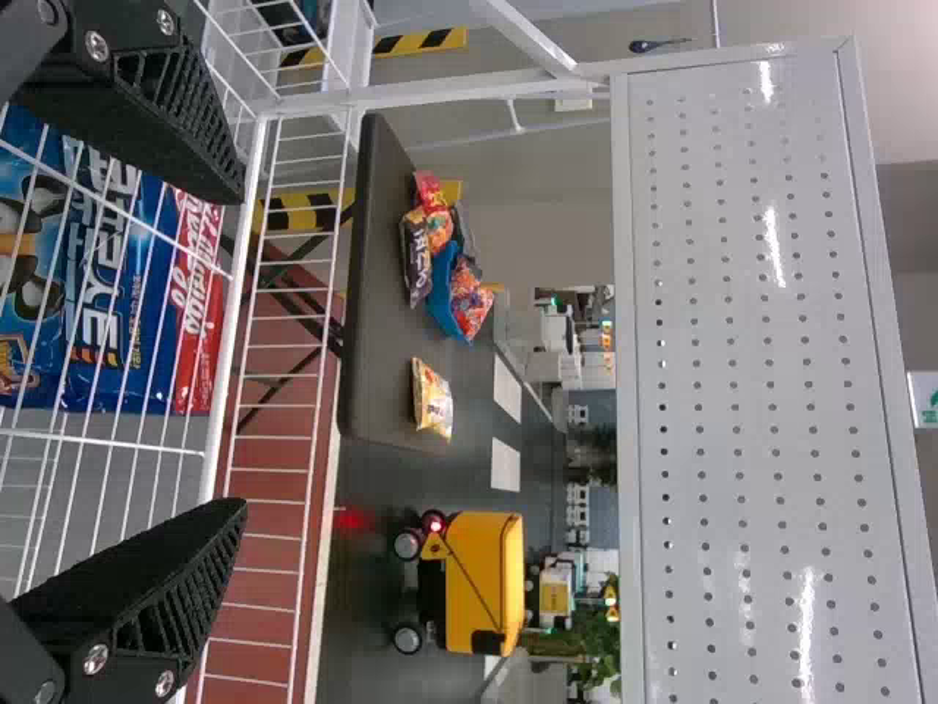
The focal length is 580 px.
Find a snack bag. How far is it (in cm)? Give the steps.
Location: (415, 245)
Edges: (413, 212), (420, 301)
Size in the image = √((420 - 413)² + (301 - 212)²) = 89 px
Actual size ≈ 23.5 cm
Distance from the camera = focal length × actual size / size in the image = 580 × 23.5 / 89 = 153.1 cm
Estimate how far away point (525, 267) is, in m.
2.26
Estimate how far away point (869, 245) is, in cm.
39.4
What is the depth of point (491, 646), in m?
3.12
